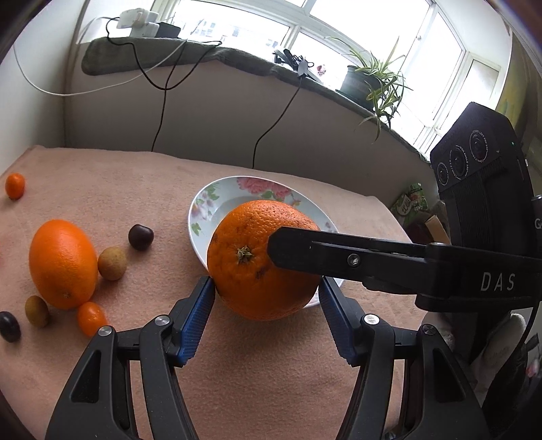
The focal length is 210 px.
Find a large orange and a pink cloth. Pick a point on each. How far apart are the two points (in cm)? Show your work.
Large orange: at (261, 267), depth ≈ 9.6 cm
Pink cloth: at (271, 372), depth ≈ 13.5 cm
Gap across the image ≈ 9.7 cm
Depth gap = 13.5 − 9.6 = 3.9 cm
Straight-line distance = √(gap across the image² + depth gap²) = √(9.7² + 3.9²) = 10.5 cm
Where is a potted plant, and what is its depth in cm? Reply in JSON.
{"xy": [372, 81], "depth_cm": 39.2}
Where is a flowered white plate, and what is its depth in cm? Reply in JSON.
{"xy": [206, 202], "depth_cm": 21.3}
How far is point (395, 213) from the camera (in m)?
0.795
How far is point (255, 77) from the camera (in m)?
0.347
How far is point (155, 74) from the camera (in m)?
0.283
